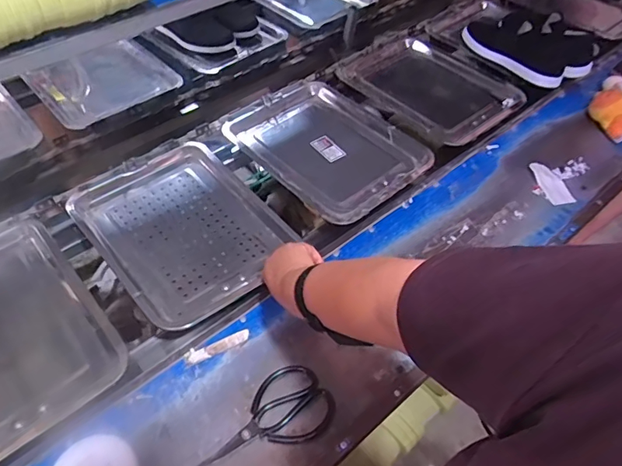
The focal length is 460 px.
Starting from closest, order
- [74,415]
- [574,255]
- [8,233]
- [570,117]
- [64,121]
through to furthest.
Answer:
[574,255] < [74,415] < [8,233] < [64,121] < [570,117]

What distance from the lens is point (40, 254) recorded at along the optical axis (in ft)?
2.415

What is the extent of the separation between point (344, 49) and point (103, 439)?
1.080 m

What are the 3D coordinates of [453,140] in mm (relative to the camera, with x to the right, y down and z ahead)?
(284, -185, 923)

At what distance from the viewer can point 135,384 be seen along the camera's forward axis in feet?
2.124

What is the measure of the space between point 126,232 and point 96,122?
31.3cm

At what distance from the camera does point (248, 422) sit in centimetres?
61.2

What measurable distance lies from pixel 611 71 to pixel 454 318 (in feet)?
4.199

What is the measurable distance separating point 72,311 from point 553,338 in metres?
0.656

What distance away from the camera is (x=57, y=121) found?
94.3 centimetres

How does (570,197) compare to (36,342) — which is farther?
(570,197)

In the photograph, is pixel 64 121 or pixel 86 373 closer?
pixel 86 373

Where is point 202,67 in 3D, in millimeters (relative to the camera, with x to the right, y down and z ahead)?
(-260, -396, 1110)

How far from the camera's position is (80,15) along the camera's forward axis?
483 mm

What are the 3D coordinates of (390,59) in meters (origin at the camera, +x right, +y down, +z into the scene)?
(0.202, -0.441, 1.176)

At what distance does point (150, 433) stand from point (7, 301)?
0.304 m

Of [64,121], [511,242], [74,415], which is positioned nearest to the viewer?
[74,415]

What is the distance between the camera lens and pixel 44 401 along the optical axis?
0.600m

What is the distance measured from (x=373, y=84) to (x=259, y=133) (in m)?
0.317

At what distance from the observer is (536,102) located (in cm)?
107.0

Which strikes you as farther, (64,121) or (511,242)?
(64,121)

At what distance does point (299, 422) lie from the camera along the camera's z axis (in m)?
0.622

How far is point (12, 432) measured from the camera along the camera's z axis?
575 mm
